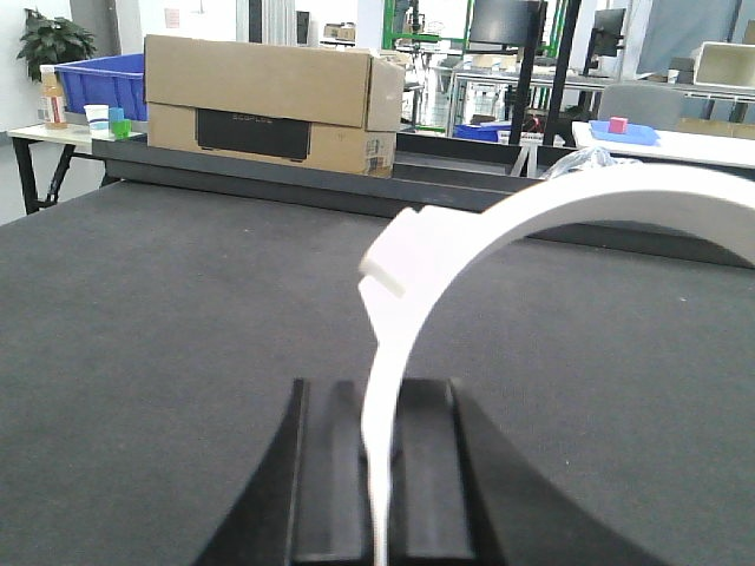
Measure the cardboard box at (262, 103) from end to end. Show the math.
Actual span: about 50.7 cm
Opposite edges: (147, 92), (399, 117)
Apparent span = sqrt((399 - 147)^2 + (117 - 92)^2) = 253 px
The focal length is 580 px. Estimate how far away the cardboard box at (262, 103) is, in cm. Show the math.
Depth = focal length * actual span / apparent span = 580 * 50.7 / 253 = 116.2 cm
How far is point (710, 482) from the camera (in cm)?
50.8
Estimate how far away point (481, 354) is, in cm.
68.4
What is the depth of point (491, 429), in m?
0.10
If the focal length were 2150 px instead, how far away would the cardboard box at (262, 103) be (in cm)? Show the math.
Depth = focal length * actual span / apparent span = 2150 * 50.7 / 253 = 430.8 cm
